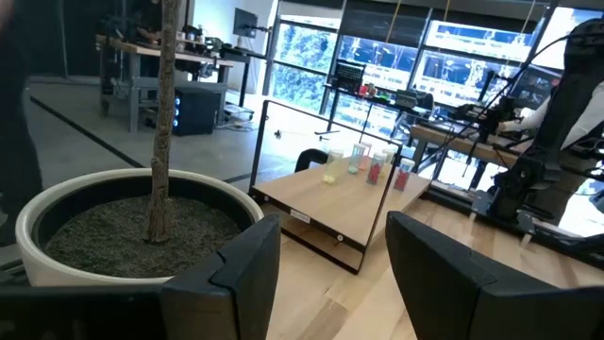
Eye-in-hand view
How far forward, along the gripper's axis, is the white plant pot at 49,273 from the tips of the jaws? 12 millimeters
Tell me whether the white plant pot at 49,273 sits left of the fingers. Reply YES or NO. YES
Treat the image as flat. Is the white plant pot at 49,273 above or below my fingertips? below
